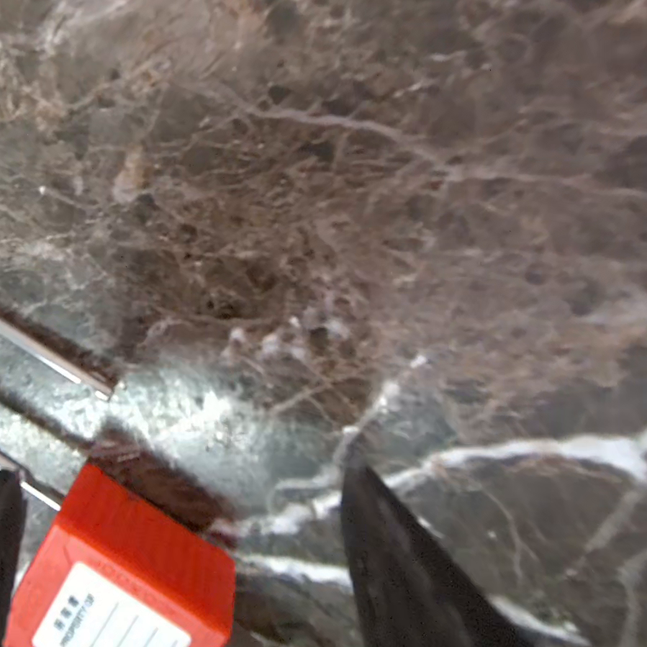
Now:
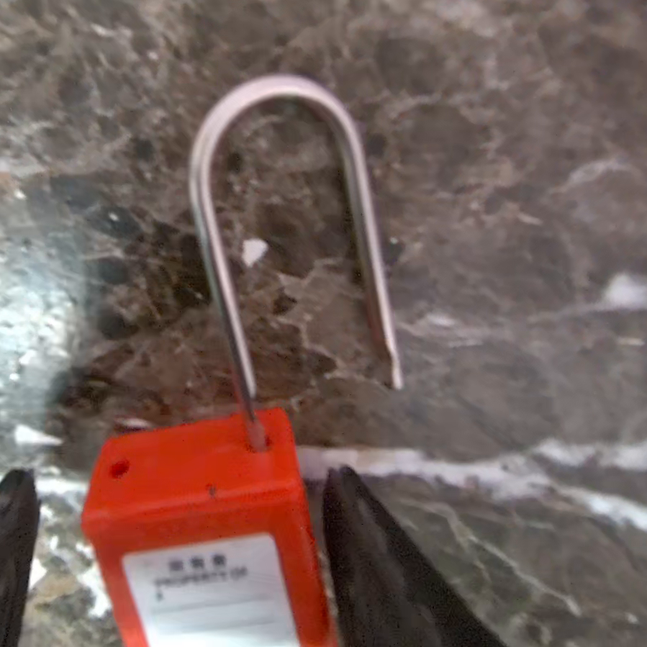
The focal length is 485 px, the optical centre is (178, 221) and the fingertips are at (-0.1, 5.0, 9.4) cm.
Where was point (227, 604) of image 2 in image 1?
out of view
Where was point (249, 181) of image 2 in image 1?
out of view
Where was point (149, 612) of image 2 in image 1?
out of view
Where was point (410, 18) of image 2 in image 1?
[12, 259]
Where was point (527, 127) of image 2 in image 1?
[106, 308]
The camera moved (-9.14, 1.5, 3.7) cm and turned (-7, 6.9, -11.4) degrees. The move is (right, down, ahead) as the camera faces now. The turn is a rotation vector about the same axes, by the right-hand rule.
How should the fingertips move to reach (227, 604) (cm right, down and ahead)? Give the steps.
In image 1: out of view, so can't triangulate
Depth ≈ 8.5 cm
Right of the camera ≈ 0.9 cm
Down from the camera ≈ 6.3 cm
From the fingertips = (right, down, depth) - fingertips = (0.9, 6.3, 8.5) - (-0.1, 5.0, 9.4) = (1.0, 1.3, -0.9) cm
Between the fingers? yes
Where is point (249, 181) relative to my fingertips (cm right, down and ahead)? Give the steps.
In image 1: out of view, so can't triangulate
Depth ≈ 8.6 cm
Right of the camera = (x - centre x) · depth / focal length = (249 - 178) · 8.6 / 485 = 1.3 cm
Down from the camera = (y - centre y) · depth / focal length = (181 - 221) · 8.6 / 485 = -0.7 cm
From the fingertips = (right, down, depth) - fingertips = (1.3, -0.7, 8.6) - (-0.1, 5.0, 9.4) = (1.4, -5.7, -0.8) cm
Between the fingers? no
